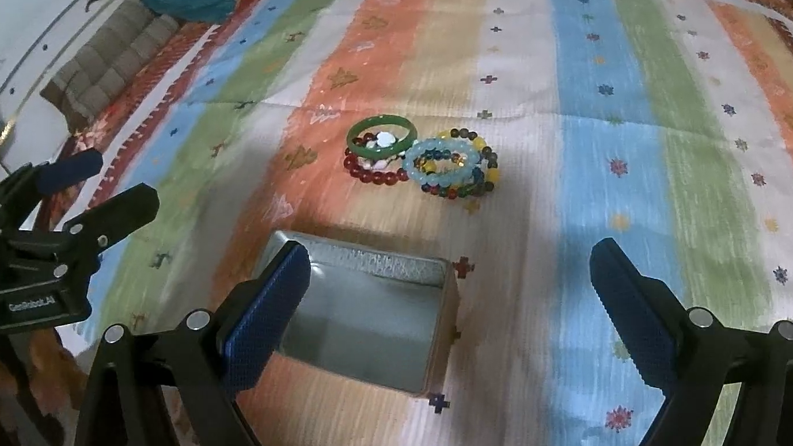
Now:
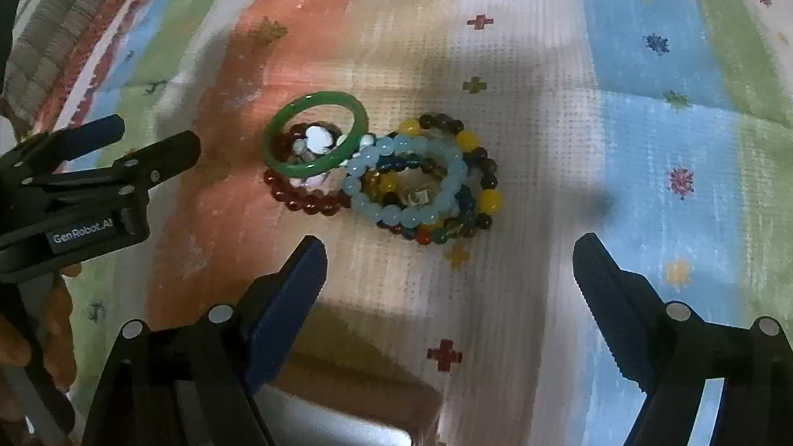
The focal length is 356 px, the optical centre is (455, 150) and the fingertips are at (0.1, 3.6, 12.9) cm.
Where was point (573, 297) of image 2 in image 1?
[546, 229]
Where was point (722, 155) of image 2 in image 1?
[649, 151]
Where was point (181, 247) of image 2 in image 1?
[269, 203]
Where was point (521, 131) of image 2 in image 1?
[512, 138]
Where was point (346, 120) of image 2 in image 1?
[403, 131]
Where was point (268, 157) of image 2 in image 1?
[348, 150]
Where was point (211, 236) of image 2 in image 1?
[298, 196]
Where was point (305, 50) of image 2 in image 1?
[372, 91]
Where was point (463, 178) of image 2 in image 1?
[477, 163]
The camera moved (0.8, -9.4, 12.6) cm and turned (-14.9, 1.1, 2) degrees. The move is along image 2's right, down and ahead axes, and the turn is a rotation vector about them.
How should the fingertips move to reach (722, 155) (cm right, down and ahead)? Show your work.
In image 1: (649, 151)
Lens distortion: large, but it has little effect on this depth
Corrected for the turn = (649, 151) rotated by (14.9, -1.1, -2) degrees = (645, 50)
Disparity in y = 50 − 155 = -105 px
Pixels from centre = 50 − 150 = -100 px
Depth = (focal length × move down − pixels from centre × move ahead) ÷ disparity = (356 × (-9.4) − (-100) × 12.6) ÷ (-105) = (-3346.4 − (-1260)) ÷ (-105) = -2086.4 ÷ (-105) = 19.9 cm
Right of the camera ≈ 18.8 cm
Down from the camera ≈ 0.4 cm
From the fingertips = (right, down, depth) − fingertips = (18.8, 0.4, 19.9) − (0.1, 3.6, 12.9) = (18.7, -3.2, 7.0) cm
Is that point where the fingertips would close? no
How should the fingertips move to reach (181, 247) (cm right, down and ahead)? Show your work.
In image 1: (269, 203)
Lens distortion: too large to triangulate
Depth ≈ 19.7 cm
Right of the camera ≈ -20.3 cm
Down from the camera ≈ 7.2 cm
From the fingertips = (right, down, depth) − fingertips = (-20.3, 7.2, 19.7) − (0.1, 3.6, 12.9) = (-20.4, 3.6, 6.8) cm
Is that point where the fingertips would close? no
